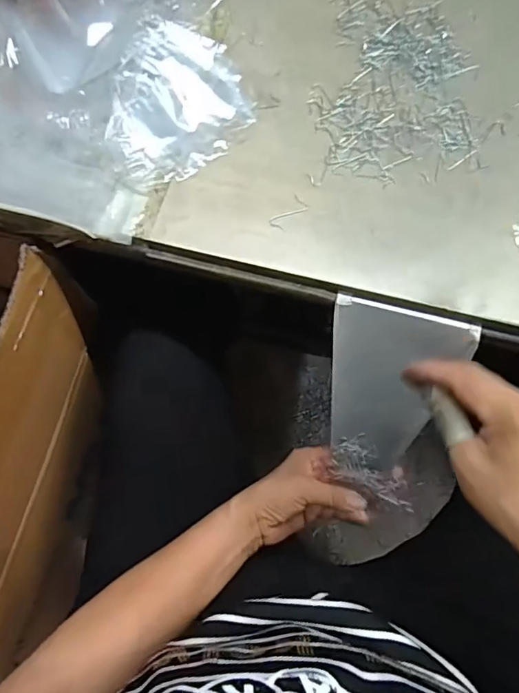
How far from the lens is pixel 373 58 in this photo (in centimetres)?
45.8

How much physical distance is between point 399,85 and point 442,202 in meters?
0.126

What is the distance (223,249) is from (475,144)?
0.244 m

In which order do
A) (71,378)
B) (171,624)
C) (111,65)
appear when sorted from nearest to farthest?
(171,624) < (111,65) < (71,378)

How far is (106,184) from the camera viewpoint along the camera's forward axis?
42.8 cm

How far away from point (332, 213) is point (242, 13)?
238mm

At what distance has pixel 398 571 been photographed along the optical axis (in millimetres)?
452

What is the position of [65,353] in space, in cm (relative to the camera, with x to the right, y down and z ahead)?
(-21.0, 0.8, 52.8)

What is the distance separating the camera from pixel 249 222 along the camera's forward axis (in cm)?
41.6

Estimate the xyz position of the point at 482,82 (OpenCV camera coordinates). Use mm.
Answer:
(206, -244, 449)

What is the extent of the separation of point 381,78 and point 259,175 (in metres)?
0.151

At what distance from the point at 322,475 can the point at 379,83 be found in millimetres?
374

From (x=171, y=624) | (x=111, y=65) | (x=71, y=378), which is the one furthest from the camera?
(x=71, y=378)

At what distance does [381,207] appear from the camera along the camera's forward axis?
0.417 meters

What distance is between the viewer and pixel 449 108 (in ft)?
1.445

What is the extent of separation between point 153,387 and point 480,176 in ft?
1.234

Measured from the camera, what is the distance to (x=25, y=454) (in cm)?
49.0

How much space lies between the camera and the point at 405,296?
393 millimetres

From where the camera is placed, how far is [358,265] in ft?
1.328

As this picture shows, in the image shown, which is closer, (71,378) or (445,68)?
(445,68)

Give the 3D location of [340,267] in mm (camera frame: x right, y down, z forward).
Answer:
(67, -66, 405)

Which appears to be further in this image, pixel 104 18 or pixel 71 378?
pixel 71 378

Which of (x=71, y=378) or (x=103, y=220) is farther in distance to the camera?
(x=71, y=378)
